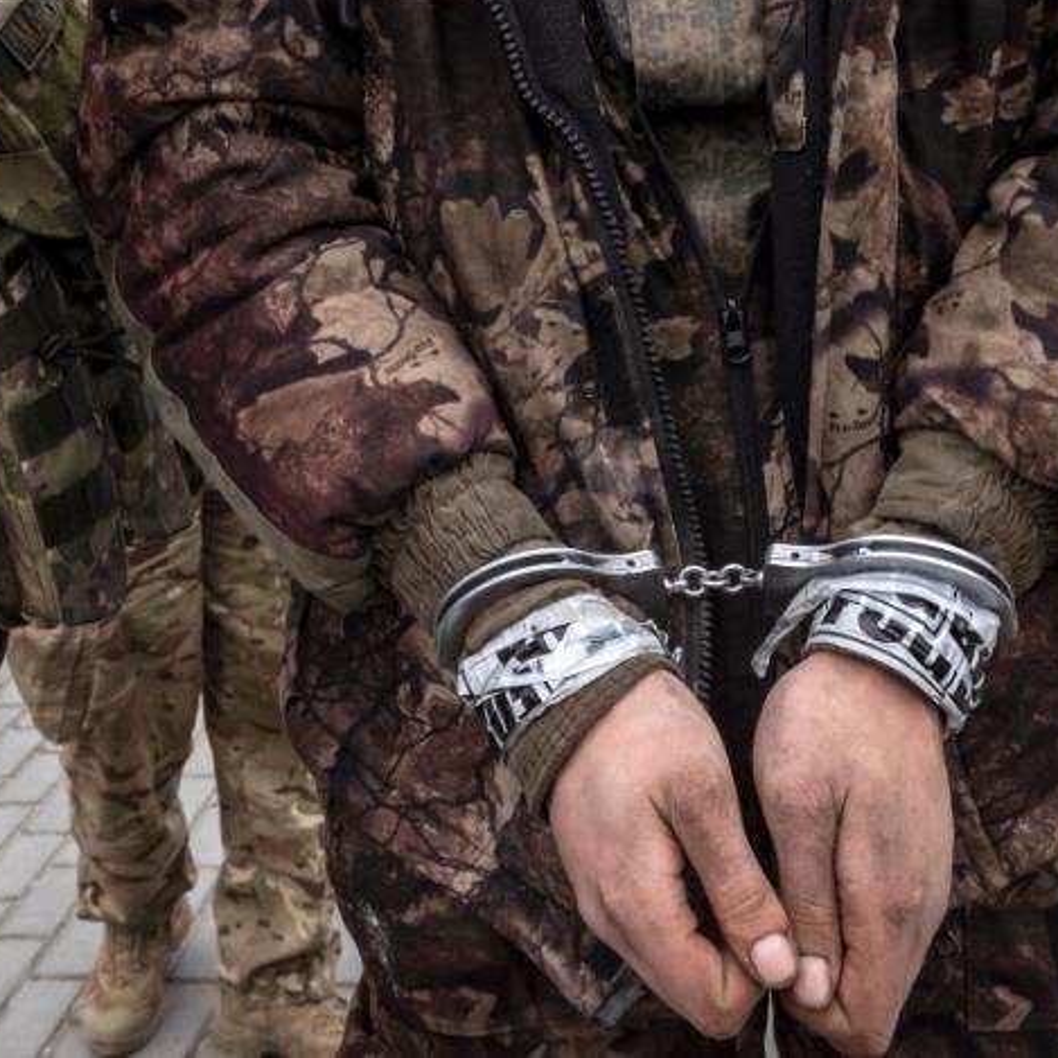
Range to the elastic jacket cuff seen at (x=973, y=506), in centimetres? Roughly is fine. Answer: 85cm
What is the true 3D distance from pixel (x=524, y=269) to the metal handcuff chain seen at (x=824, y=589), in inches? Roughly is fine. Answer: 6in
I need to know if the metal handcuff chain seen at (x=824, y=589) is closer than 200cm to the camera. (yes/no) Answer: yes
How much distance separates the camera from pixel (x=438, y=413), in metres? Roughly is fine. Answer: 0.89m
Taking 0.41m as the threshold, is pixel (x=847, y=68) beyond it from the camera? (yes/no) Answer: yes
